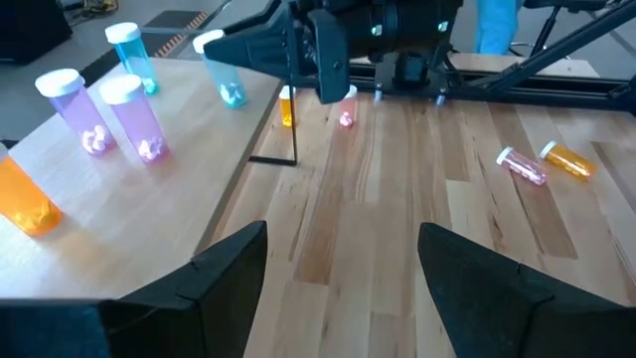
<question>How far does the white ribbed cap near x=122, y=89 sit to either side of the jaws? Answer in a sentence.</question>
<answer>Seen from the wrist camera, the white ribbed cap near x=122, y=89 is offset from the fingertips by 5.5 inches to the left.</answer>
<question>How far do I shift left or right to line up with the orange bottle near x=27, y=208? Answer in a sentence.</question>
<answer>In the left-right direction, the orange bottle near x=27, y=208 is displaced from the claw by 7.5 inches to the left.</answer>
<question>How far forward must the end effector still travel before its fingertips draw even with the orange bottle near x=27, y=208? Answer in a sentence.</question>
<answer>Ignoring sideways offset, the orange bottle near x=27, y=208 is ahead of the fingertips along the tool axis by 3.2 inches.</answer>
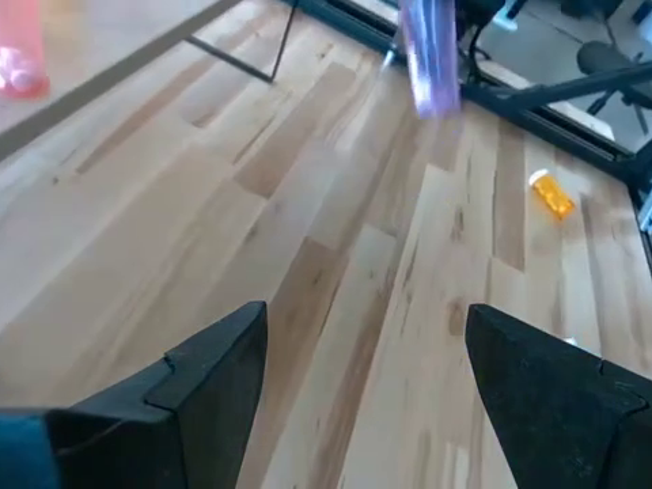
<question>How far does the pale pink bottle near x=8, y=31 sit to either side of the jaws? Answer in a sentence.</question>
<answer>Seen from the wrist camera, the pale pink bottle near x=8, y=31 is offset from the fingertips by 5.3 inches to the left.</answer>
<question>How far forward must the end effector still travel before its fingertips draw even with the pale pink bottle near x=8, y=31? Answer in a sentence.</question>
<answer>Ignoring sideways offset, the pale pink bottle near x=8, y=31 is ahead of the fingertips along the tool axis by 3.4 inches.</answer>
